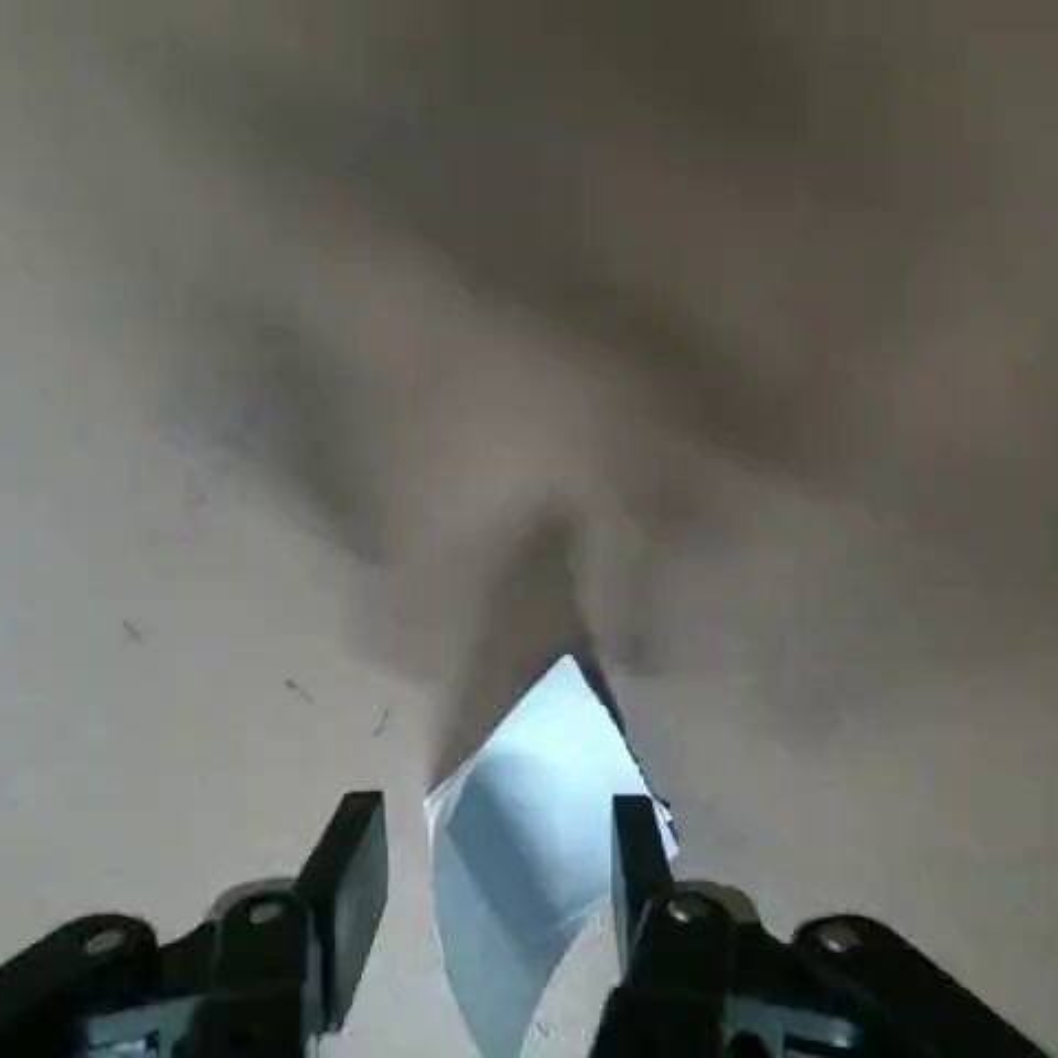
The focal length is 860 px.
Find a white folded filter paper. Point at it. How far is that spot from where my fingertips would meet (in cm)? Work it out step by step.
Where the fingertips would meet: pixel (502, 831), depth ≈ 15.6 cm
White folded filter paper: pixel (523, 836), depth ≈ 18.6 cm
Ahead = object depth − fingertip depth = 18.6 − 15.6 = 3.0 cm
Right of the fingertips ≈ 0.3 cm
Down from the fingertips ≈ 1.2 cm
Distance = √(ahead² + right² + down²) = √(3.0² + 0.3² + 1.2²) = 3.2 cm
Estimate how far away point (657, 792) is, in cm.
18.9
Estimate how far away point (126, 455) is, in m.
0.17
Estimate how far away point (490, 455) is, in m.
0.17
